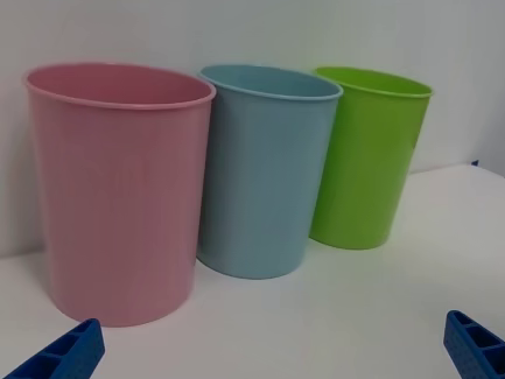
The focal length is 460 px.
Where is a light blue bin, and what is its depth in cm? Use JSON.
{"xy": [267, 146], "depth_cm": 47.2}
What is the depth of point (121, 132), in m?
0.36
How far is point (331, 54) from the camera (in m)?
0.68
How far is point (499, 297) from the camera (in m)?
0.58
